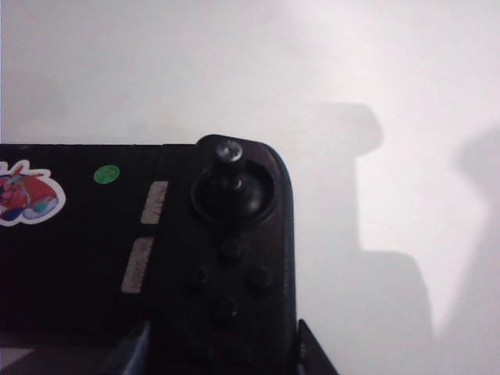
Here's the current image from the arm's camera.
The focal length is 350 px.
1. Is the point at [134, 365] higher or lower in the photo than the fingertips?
lower
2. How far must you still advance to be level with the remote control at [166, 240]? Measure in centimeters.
about 2.3 cm
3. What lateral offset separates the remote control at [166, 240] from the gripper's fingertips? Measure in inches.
0.8 in to the left
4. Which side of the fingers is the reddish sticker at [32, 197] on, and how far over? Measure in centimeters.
7.7 cm to the left
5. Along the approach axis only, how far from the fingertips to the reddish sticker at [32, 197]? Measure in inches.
about 2.0 in
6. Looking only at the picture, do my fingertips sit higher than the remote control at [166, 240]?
no
